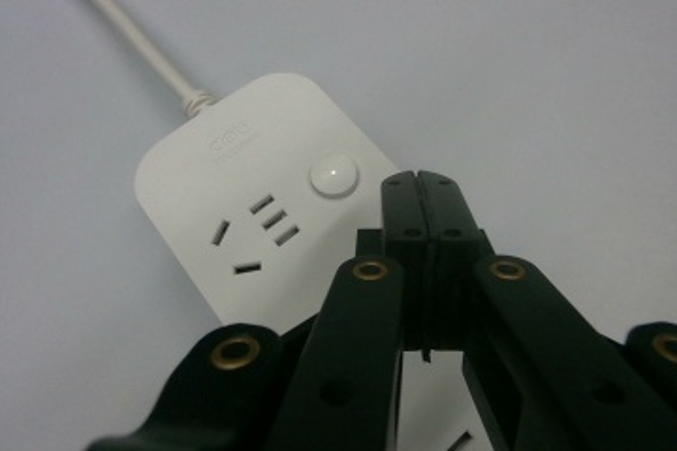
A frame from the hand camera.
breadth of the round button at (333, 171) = 0.6 inches
